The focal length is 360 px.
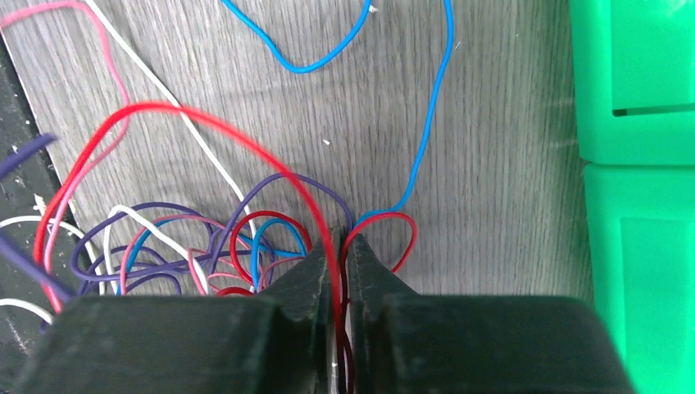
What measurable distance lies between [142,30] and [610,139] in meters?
0.156

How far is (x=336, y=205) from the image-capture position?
14.8 centimetres

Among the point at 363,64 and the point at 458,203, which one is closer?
the point at 363,64

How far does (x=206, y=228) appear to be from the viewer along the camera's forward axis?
0.148 metres

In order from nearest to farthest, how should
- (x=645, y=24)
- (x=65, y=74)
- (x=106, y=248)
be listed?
(x=645, y=24), (x=65, y=74), (x=106, y=248)

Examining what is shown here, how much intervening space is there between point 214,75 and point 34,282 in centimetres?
12.3

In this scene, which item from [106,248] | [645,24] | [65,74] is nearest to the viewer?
[645,24]

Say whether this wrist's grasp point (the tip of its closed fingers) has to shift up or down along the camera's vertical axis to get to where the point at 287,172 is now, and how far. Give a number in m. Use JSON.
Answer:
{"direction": "up", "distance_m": 0.027}

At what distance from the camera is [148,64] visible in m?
0.126

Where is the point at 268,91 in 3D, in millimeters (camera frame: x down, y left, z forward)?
(-39, 30, 131)

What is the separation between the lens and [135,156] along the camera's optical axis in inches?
5.39

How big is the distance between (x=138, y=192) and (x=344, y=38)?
3.97 inches

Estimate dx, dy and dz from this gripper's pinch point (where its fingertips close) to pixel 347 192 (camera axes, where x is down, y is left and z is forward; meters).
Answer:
(-0.019, -0.002, -0.004)

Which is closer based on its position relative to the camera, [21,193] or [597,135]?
[597,135]

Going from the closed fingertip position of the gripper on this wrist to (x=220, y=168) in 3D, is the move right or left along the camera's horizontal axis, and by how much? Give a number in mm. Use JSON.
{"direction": "left", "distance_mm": 48}

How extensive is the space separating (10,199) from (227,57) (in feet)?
0.347

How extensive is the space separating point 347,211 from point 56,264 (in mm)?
128

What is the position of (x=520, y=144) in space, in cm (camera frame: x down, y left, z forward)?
(-2.2, -6.9, 14.2)

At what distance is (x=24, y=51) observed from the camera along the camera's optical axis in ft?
0.402

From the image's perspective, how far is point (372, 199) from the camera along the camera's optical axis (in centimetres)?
14.7

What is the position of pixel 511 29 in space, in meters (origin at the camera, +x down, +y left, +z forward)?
(-0.061, -0.058, 0.127)

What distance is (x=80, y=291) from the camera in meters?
0.152

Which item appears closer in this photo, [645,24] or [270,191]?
[645,24]

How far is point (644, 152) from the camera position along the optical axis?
9.9 cm

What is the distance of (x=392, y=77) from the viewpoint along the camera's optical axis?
13.1cm

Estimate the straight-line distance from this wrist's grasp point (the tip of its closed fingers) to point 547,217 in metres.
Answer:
0.090

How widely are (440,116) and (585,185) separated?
55 millimetres
